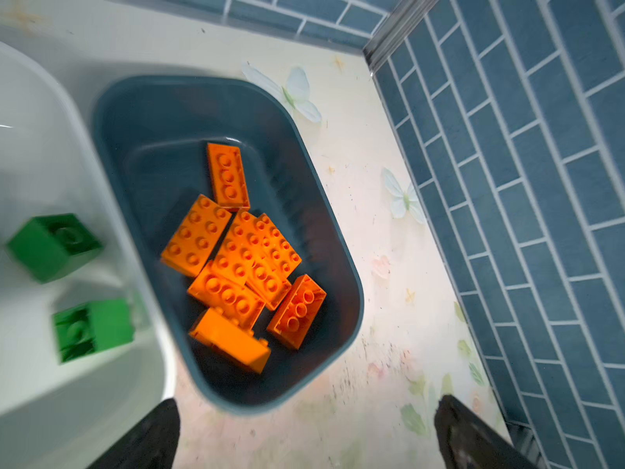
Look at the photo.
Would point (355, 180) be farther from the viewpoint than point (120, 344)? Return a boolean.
true
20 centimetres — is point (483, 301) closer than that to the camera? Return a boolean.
false
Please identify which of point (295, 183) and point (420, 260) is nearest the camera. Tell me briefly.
Looks like point (295, 183).
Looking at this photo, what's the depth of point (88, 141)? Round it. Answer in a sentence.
The depth is 17 centimetres.
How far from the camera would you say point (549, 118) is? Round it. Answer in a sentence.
I'd say 39 centimetres.
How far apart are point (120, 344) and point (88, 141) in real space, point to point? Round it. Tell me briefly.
13 centimetres
